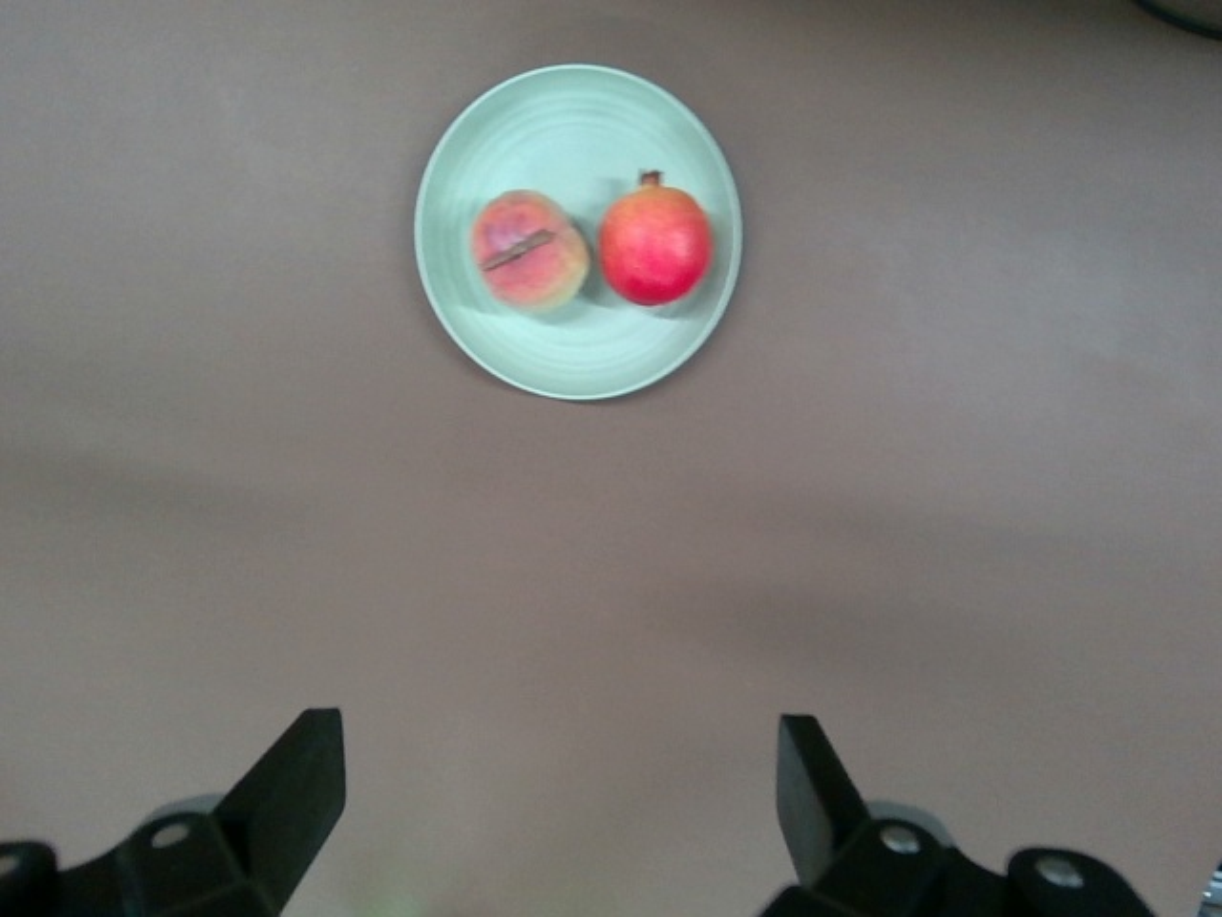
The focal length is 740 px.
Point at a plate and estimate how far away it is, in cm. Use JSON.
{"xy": [569, 132], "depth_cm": 51.9}
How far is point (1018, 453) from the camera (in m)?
0.580
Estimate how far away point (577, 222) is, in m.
0.533
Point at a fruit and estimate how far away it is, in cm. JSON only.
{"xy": [655, 234], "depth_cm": 46.8}
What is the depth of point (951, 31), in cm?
51.6
